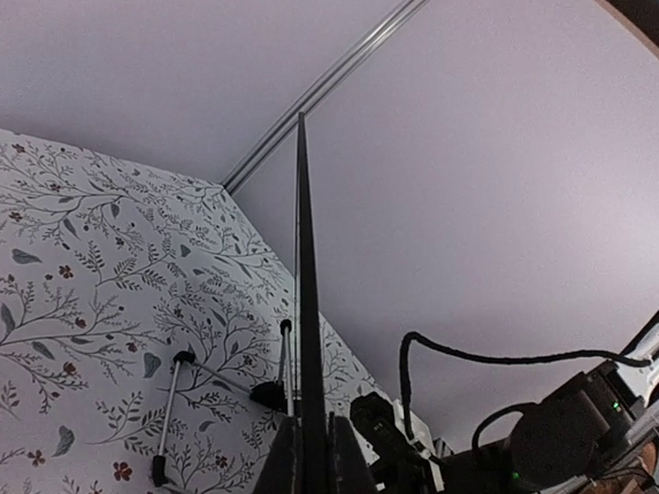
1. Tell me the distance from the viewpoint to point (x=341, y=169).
Approximately 81.1 centimeters.
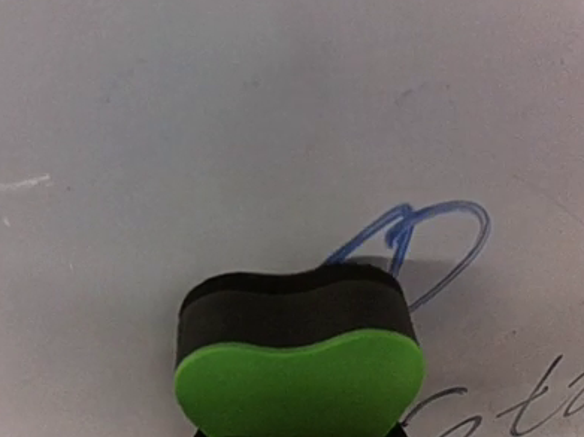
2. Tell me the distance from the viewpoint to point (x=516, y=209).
Approximately 8.7 centimeters.
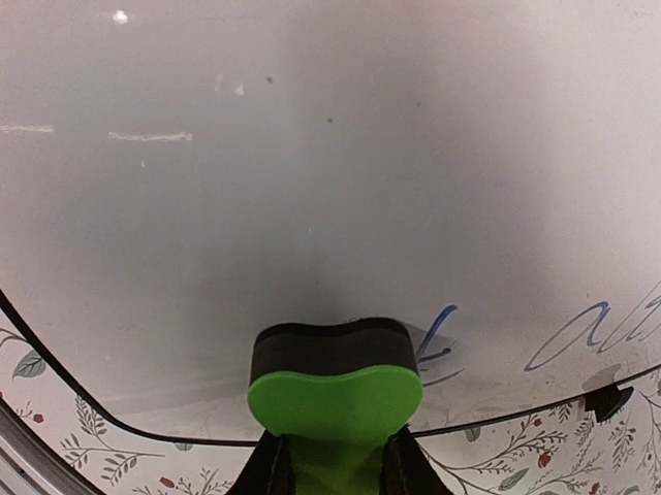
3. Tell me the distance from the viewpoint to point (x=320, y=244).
Approximately 7.4 centimeters.
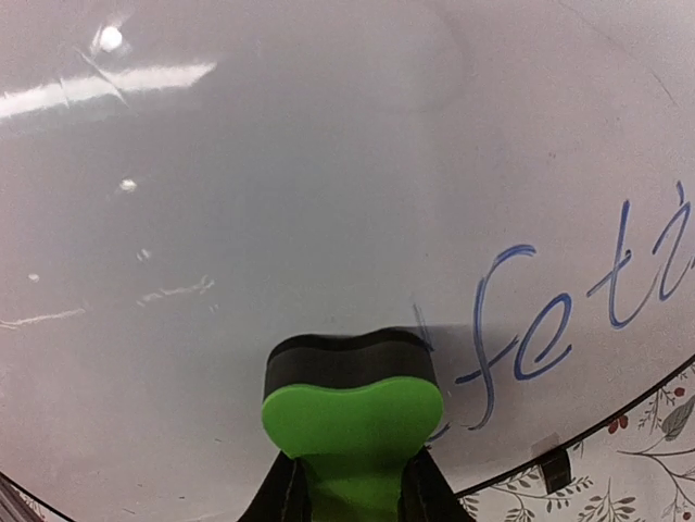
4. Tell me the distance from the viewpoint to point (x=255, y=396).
Approximately 9.5 centimeters.
